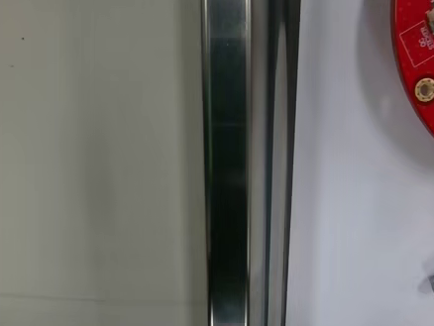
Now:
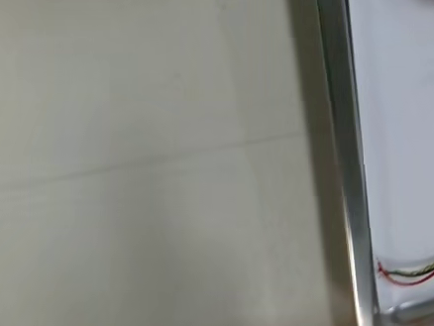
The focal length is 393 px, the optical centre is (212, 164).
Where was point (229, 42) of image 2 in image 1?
out of view
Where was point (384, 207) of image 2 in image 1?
out of view
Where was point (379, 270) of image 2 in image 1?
out of view
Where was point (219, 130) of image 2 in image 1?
out of view
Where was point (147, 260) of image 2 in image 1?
out of view
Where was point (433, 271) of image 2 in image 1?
out of view
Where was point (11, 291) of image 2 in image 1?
out of view
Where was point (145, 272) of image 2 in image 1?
out of view
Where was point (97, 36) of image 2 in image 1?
out of view
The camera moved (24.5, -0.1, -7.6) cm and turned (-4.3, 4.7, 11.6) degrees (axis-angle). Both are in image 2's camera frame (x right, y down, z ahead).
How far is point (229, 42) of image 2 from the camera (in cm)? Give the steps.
Same point in image 1: out of view, so can't triangulate
Depth ≈ 20.0 cm
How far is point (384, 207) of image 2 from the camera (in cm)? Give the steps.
Same point in image 1: out of view, so can't triangulate
Depth ≈ 24.0 cm
